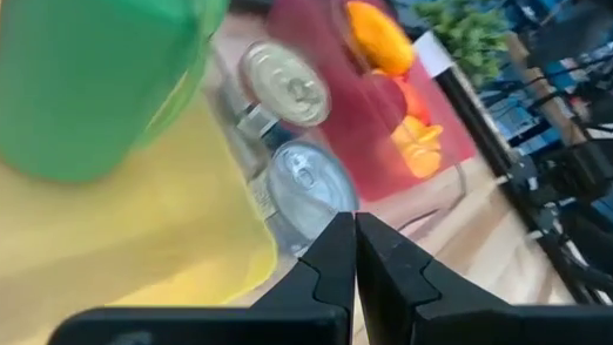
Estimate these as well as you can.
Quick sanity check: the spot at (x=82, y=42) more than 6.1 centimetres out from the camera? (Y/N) Y
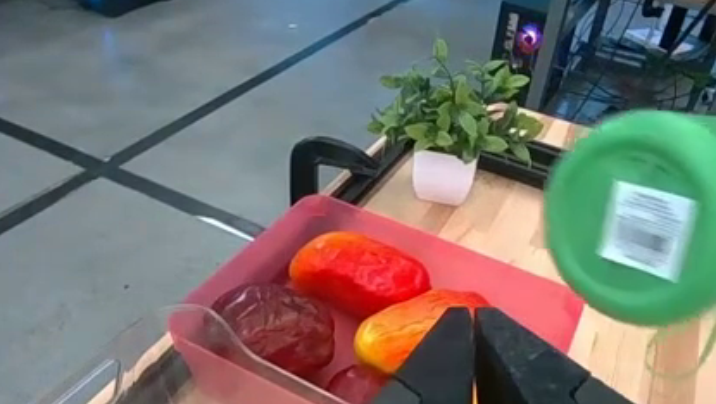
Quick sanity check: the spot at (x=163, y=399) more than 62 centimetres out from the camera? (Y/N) N
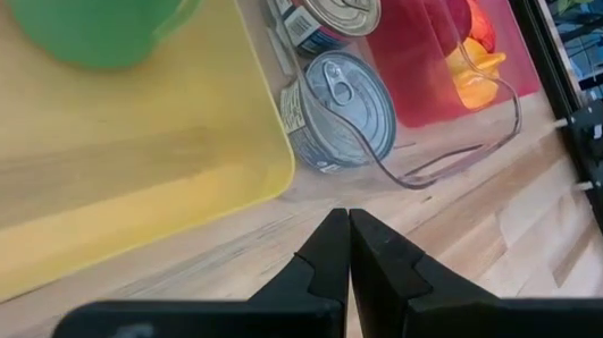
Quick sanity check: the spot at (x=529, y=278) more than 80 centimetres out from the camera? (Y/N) N
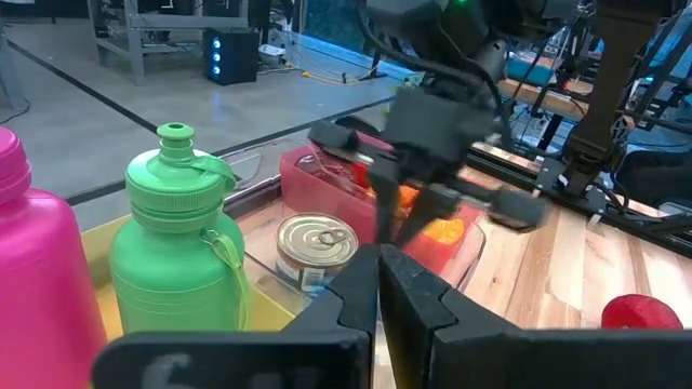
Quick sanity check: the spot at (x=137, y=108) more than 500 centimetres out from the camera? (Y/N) N
